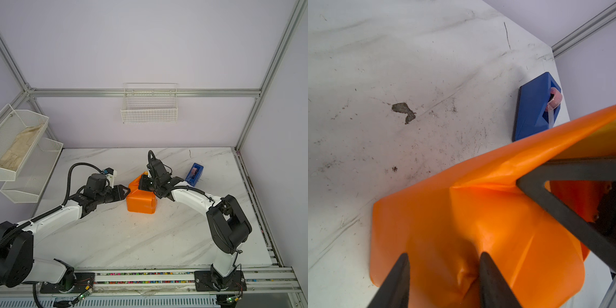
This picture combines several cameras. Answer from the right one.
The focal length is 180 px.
Q: Do I correct left or right to get aligned with the tape dispenser at (532, 109)?
A) left
B) right
A: B) right
